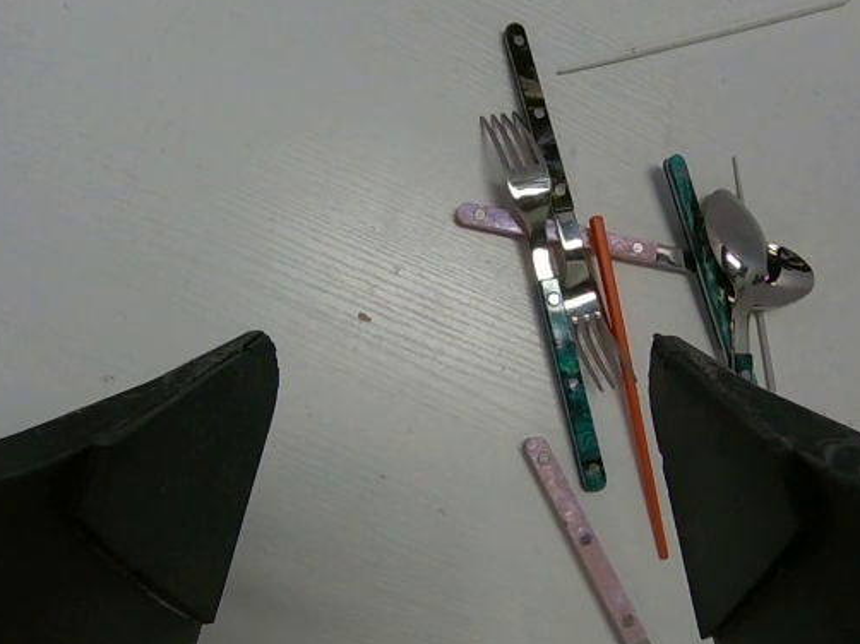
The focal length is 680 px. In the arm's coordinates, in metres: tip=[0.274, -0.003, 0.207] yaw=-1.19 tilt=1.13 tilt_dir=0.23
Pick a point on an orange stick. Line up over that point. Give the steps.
Orange stick: at (602, 249)
Going straight down, the gripper lands at: (358, 392)
Gap right in the picture ~ 0.126 m
Gap up in the picture ~ 0.078 m
Picture right, in the arm's axes = (cos(yaw), sin(yaw)) = (cos(-1.19), sin(-1.19)) = (0.372, -0.928)
Picture up, in the arm's axes = (-sin(yaw), cos(yaw)) = (0.928, 0.372)
Move = gap right * picture right + gap up * picture up = 0.126 * (0.372, -0.928) + 0.078 * (0.928, 0.372) = (0.119, -0.088) m
Goal = tip + move = (0.274, -0.003) + (0.119, -0.088) = (0.393, -0.091) m
Length of the move = sqrt(0.119**2 + (-0.088)**2) = 0.148 m
Lined up already (within 0.02 m)? 0.148 >= 0.02, so no
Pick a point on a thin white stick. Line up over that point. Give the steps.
Thin white stick: at (742, 26)
Going straight down, the gripper lands at: (358, 392)
Gap right in the picture ~ 0.235 m
Gap up in the picture ~ 0.237 m
Picture right, in the arm's axes = (cos(yaw), sin(yaw)) = (cos(-1.19), sin(-1.19)) = (0.372, -0.928)
Picture up, in the arm's axes = (-sin(yaw), cos(yaw)) = (0.928, 0.372)
Move = gap right * picture right + gap up * picture up = 0.235 * (0.372, -0.928) + 0.237 * (0.928, 0.372) = (0.307, -0.130) m
Goal = tip + move = (0.274, -0.003) + (0.307, -0.130) = (0.581, -0.133) m
Length of the move = sqrt(0.307**2 + (-0.130)**2) = 0.333 m
Lined up already (within 0.02 m)? 0.333 >= 0.02, so no
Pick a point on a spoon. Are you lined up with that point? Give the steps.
Spoon: at (739, 242)
Going straight down, the gripper lands at: (358, 392)
Gap right in the picture ~ 0.207 m
Gap up in the picture ~ 0.085 m
Picture right, in the arm's axes = (cos(yaw), sin(yaw)) = (cos(-1.19), sin(-1.19)) = (0.372, -0.928)
Picture up, in the arm's axes = (-sin(yaw), cos(yaw)) = (0.928, 0.372)
Move = gap right * picture right + gap up * picture up = 0.207 * (0.372, -0.928) + 0.085 * (0.928, 0.372) = (0.156, -0.160) m
Goal = tip + move = (0.274, -0.003) + (0.156, -0.160) = (0.430, -0.163) m
Length of the move = sqrt(0.156**2 + (-0.160)**2) = 0.223 m
Lined up (within 0.02 m)? 0.223 >= 0.02, so no
